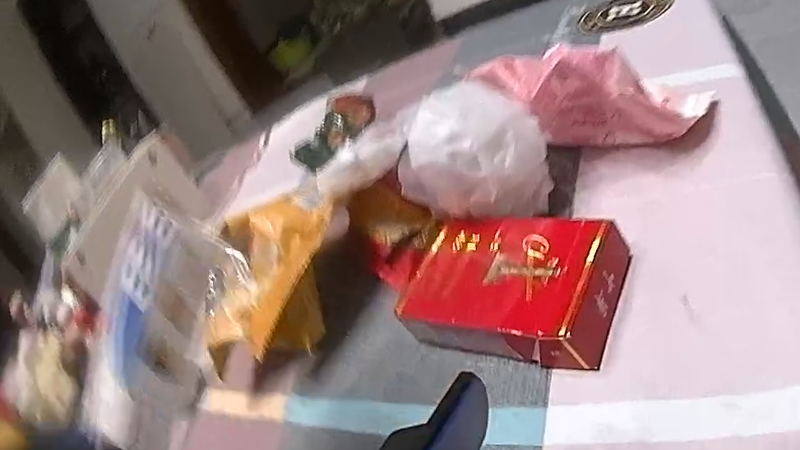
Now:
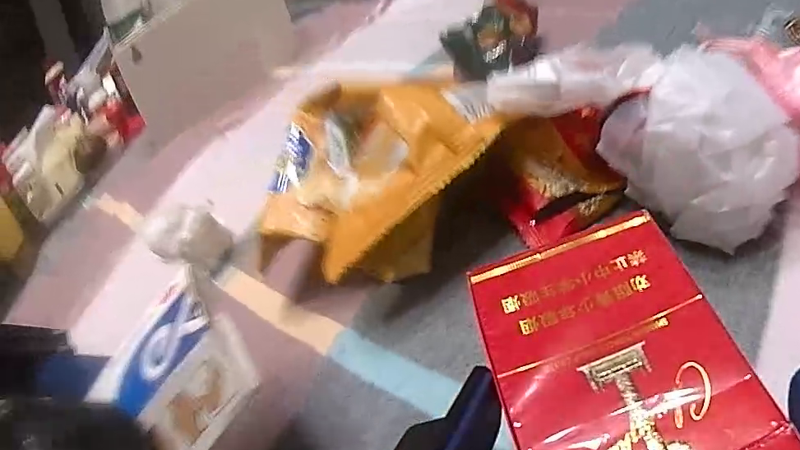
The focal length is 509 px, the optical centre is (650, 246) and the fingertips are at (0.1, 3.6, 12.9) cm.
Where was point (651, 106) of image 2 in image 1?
[409, 148]
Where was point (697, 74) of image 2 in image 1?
[437, 109]
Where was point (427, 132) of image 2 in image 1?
[285, 230]
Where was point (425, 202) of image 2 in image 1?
[299, 282]
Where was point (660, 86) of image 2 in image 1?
[413, 130]
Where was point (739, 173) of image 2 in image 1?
[490, 167]
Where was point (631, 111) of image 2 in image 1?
[407, 157]
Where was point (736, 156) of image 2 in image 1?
[481, 156]
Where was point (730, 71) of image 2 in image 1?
[462, 94]
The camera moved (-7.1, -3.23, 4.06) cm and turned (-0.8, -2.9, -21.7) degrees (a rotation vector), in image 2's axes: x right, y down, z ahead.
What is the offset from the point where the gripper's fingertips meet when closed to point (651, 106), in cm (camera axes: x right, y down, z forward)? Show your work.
Same point in image 1: (409, 148)
Lens distortion: too large to triangulate
Depth ≈ 16.5 cm
Right of the camera ≈ 0.0 cm
Down from the camera ≈ -4.7 cm
Offset = (right, down, depth) − fingertips = (0.0, -4.7, 16.5) − (0.1, 3.6, 12.9) = (-0.1, -8.3, 3.6) cm
Between the fingers? no
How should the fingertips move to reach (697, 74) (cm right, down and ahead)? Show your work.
Same point in image 1: (437, 109)
Lens distortion: too large to triangulate
Depth ≈ 17.0 cm
Right of the camera ≈ 1.6 cm
Down from the camera ≈ -6.0 cm
Offset = (right, down, depth) − fingertips = (1.6, -6.0, 17.0) − (0.1, 3.6, 12.9) = (1.5, -9.6, 4.1) cm
Between the fingers? no
